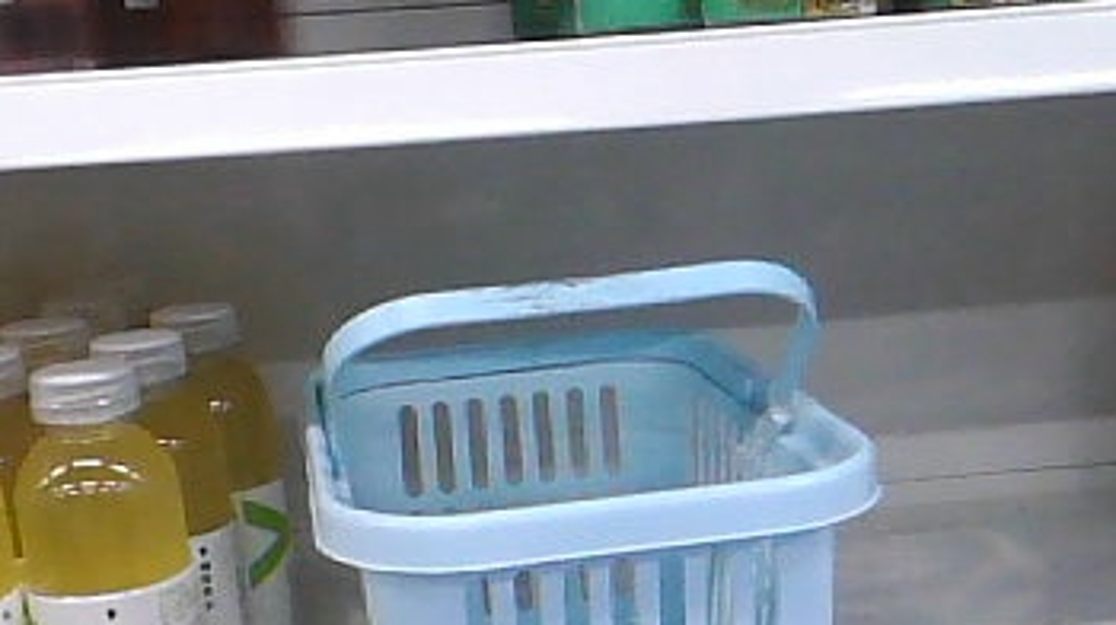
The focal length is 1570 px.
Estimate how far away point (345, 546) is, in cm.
51.1
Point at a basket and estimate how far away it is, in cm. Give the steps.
Location: (581, 518)
Edges: (366, 597), (829, 547)
Size in the image = √((829 - 366)² + (597 - 547)²) = 466 px
True size ≈ 15.9 cm
Distance = focal length · true size / size in the image = 1570 · 15.9 / 466 = 53.6 cm
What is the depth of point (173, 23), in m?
0.77
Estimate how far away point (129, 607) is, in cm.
60.0
